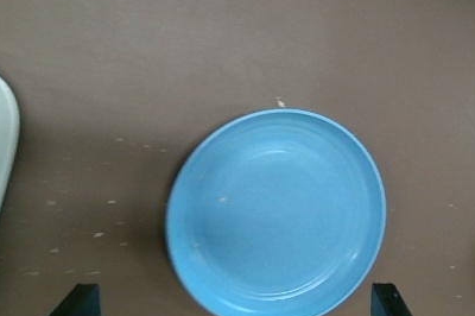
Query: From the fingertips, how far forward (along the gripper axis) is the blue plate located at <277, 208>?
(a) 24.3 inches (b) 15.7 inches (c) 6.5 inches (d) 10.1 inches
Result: (d)
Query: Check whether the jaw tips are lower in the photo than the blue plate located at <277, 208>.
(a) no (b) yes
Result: (b)
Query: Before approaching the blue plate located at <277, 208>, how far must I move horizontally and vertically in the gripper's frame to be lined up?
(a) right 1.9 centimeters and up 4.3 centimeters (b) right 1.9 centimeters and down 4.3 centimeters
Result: (b)
